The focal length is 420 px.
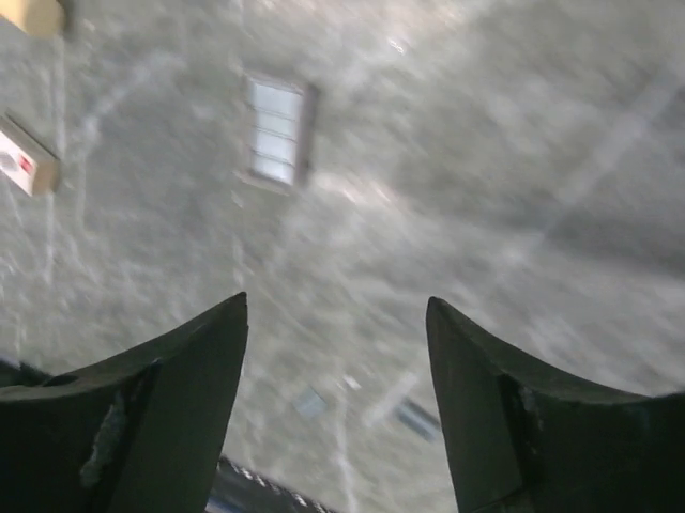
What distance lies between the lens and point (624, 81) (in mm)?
158

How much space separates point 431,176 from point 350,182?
1.66 inches

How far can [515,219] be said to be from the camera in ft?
0.632

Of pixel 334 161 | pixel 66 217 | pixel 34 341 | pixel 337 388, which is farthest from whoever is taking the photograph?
pixel 34 341

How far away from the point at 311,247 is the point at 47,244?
0.243 m

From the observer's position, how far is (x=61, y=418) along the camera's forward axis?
0.181 feet

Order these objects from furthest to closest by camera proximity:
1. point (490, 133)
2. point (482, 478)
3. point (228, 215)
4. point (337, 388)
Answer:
1. point (337, 388)
2. point (228, 215)
3. point (490, 133)
4. point (482, 478)

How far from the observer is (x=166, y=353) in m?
0.092

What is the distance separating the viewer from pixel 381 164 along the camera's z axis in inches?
8.13

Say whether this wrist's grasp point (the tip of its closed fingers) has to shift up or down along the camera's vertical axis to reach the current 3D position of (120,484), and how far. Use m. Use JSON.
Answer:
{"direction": "down", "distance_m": 0.021}

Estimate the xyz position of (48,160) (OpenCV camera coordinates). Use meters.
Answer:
(-0.208, -0.064, 0.287)

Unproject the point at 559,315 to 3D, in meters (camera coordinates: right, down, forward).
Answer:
(0.101, 0.030, 0.202)

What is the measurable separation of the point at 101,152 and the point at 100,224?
0.056 m

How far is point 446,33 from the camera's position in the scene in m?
0.175

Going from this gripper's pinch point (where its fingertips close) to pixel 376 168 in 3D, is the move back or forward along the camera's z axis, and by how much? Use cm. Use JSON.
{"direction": "forward", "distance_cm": 5.9}

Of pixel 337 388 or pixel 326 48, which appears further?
pixel 337 388

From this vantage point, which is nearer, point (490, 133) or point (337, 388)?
point (490, 133)

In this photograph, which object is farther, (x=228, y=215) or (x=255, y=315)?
(x=255, y=315)

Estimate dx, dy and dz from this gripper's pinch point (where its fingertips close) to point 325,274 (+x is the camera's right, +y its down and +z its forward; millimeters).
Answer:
(-9, -7, 95)

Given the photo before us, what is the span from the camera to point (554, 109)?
0.170 m

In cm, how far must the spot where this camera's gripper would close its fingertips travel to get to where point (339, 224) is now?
8.6

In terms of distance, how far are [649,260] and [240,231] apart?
210mm

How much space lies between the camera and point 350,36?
18.9 cm

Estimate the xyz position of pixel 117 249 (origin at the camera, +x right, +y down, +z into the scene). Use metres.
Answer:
(-0.171, -0.003, 0.307)

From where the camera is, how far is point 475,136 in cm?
18.6

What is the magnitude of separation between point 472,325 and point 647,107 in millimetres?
119

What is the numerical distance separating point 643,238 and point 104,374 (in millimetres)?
198
